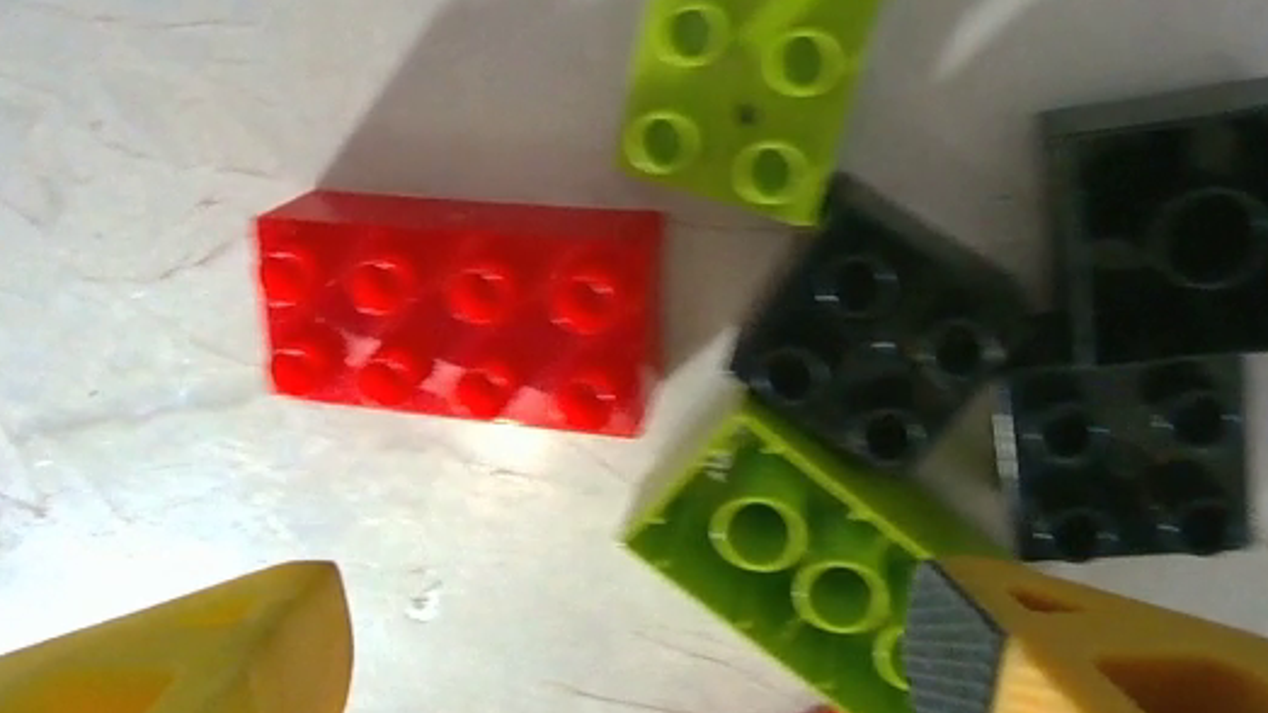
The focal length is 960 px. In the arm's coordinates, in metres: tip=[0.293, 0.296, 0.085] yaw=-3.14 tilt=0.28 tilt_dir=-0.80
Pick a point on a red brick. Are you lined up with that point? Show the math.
Red brick: at (461, 316)
Spot straight below the gripper: (709, 354)
Gap right in the image ~ -0.035 m
Gap up in the image ~ 0.013 m
Image right, in the arm's axes = (cos(yaw), sin(yaw)) = (cos(-3.14), sin(-3.14)) = (-1.000, -0.002)
Image up, in the arm's axes = (-sin(yaw), cos(yaw)) = (0.002, -1.000)
Move = gap right * image right + gap up * image up = -0.035 * (-1.000, -0.002) + 0.013 * (0.002, -1.000) = (0.035, -0.013) m
New position = tip + move = (0.293, 0.296) + (0.035, -0.013) = (0.328, 0.283) m
Distance to move = sqrt(0.035**2 + (-0.013)**2) = 0.037 m
Lined up (within 0.02 m)? 0.037 >= 0.02, so no
